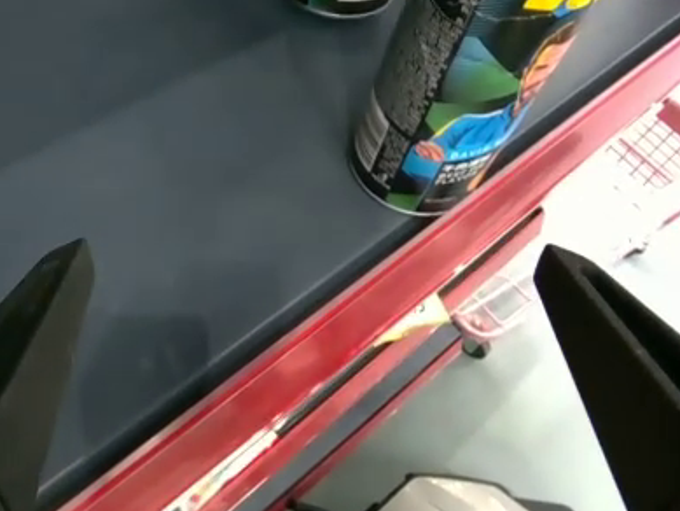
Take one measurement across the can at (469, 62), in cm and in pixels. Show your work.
Physical size ≈ 6.0 cm
Edges: (401, 20), (532, 102)
Apparent size = √((532 - 401)² + (102 - 20)²) = 155 px
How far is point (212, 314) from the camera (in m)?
0.241
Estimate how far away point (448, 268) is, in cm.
30.0
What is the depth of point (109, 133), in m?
0.281
